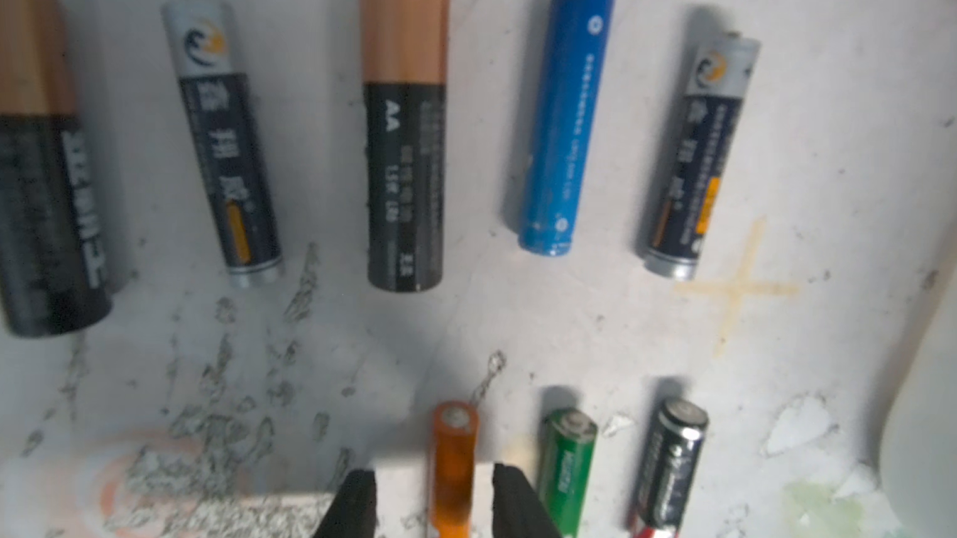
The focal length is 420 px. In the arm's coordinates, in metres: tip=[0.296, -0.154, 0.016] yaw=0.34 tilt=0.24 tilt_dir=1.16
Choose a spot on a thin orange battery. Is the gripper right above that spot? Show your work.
Thin orange battery: at (453, 496)
Where the gripper would land: (437, 464)
Error right in the image ≈ 0.003 m
Error up in the image ≈ -0.004 m
Image right, in the arm's axes = (cos(yaw), sin(yaw)) = (cos(0.34), sin(0.34)) = (0.943, 0.333)
Image up, in the arm's axes = (-sin(yaw), cos(yaw)) = (-0.333, 0.943)
Move = error right × image right + error up × image up = 0.003 × (0.943, 0.333) + (-0.004) × (-0.333, 0.943) = (0.004, -0.003) m
Target = tip + move = (0.296, -0.154) + (0.004, -0.003) = (0.300, -0.157) m
Distance to move = √(0.004² + (-0.003)²) = 0.005 m
Lined up (within 0.02 m)? 0.005 < 0.02, so yes
